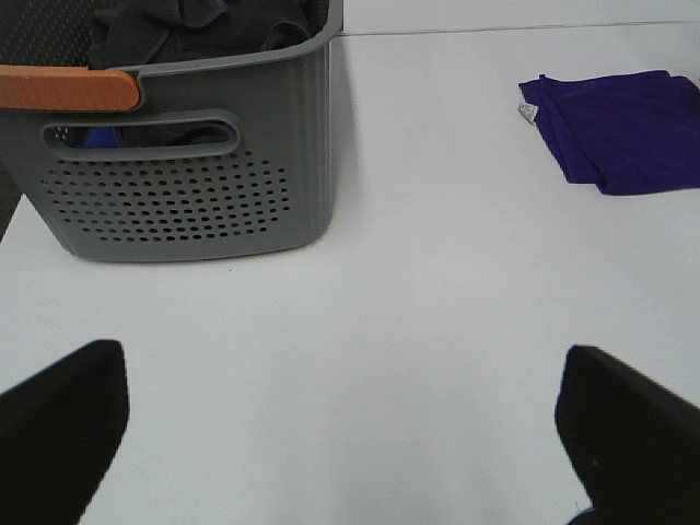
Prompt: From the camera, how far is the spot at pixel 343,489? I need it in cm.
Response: approximately 33.6 centimeters

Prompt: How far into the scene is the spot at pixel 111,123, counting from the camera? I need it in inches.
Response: approximately 12.7 inches

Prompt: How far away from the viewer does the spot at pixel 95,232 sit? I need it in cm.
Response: approximately 41.9 centimeters

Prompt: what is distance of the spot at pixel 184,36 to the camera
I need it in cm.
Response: approximately 46.4 centimeters

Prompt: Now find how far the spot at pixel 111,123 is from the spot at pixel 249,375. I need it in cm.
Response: approximately 19.2 centimeters

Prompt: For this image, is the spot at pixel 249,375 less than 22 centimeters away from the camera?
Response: nope

